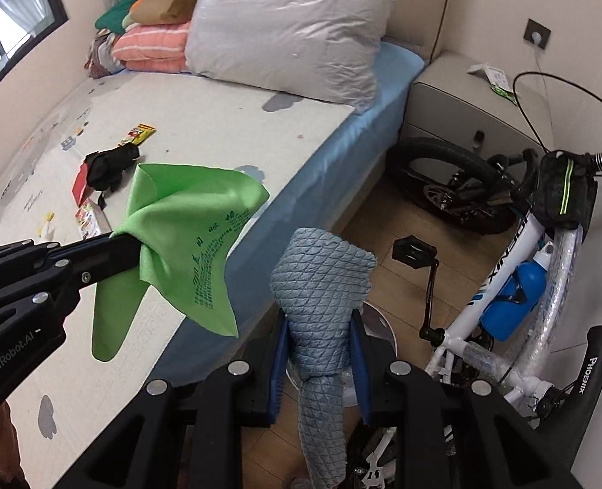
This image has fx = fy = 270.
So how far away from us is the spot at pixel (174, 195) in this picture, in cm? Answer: 14.5 centimetres.
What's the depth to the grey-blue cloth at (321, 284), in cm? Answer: 10.8 centimetres.
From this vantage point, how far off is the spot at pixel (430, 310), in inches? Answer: 19.3 inches.
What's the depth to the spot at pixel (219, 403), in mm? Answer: 62 millimetres.
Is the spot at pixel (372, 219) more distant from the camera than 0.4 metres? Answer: Yes.
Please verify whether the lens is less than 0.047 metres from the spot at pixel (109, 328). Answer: No.
